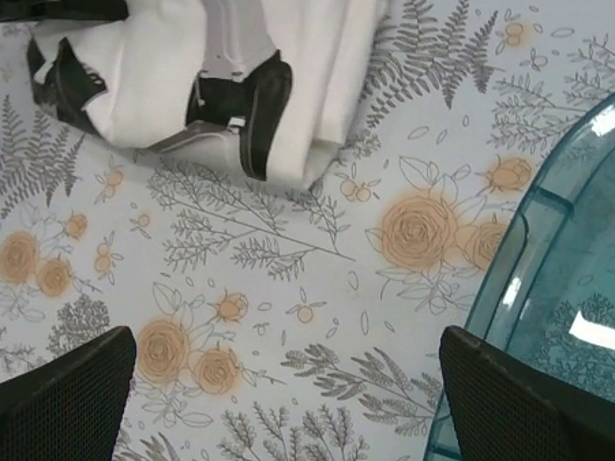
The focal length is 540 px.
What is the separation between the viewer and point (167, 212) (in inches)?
13.84

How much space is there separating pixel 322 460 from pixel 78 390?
203mm

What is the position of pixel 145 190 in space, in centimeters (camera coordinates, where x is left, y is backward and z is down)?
(11.0, -36.2, -2.7)

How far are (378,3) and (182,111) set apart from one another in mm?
128

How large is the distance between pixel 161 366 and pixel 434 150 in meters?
0.21

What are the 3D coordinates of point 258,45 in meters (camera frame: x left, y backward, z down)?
(0.028, -0.309, -0.104)

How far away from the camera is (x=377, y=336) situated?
28.7 cm

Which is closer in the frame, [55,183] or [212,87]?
[212,87]

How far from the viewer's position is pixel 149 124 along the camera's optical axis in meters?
0.33

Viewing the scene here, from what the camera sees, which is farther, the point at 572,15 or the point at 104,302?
the point at 104,302

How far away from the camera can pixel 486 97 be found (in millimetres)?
301

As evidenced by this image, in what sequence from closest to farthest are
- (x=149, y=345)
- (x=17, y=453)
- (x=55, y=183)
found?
(x=17, y=453) → (x=149, y=345) → (x=55, y=183)

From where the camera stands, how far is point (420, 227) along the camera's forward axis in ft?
0.96

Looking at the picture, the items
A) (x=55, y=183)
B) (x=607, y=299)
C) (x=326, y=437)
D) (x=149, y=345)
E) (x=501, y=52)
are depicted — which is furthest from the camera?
(x=55, y=183)

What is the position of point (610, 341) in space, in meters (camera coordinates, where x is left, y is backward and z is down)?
(-0.142, -0.251, 0.052)

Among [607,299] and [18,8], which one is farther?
[18,8]

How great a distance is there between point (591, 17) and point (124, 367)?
0.958 feet

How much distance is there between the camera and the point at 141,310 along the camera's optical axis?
1.114 feet

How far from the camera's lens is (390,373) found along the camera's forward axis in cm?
27.9

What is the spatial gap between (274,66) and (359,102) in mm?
56

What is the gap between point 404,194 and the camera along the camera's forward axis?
11.89 inches

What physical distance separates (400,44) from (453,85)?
4.3 cm

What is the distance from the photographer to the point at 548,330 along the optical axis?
10.24 inches
